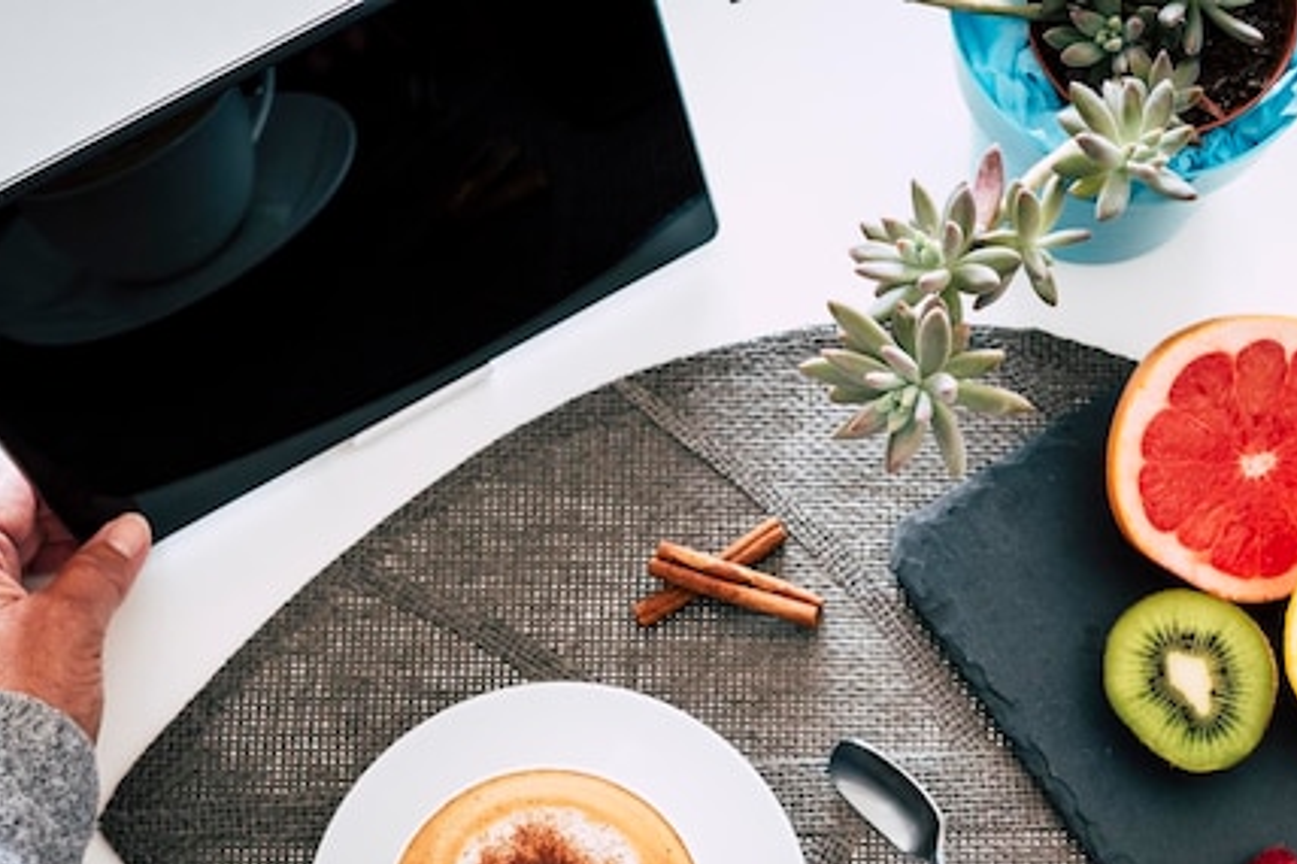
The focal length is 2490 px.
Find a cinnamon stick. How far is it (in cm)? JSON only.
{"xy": [737, 592], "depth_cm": 77.9}
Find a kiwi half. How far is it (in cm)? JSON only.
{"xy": [1192, 677], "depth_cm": 76.8}
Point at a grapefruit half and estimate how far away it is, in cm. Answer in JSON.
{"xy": [1243, 450], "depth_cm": 76.6}
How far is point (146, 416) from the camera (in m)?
0.72
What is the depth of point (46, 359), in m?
0.67
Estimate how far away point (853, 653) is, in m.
0.79
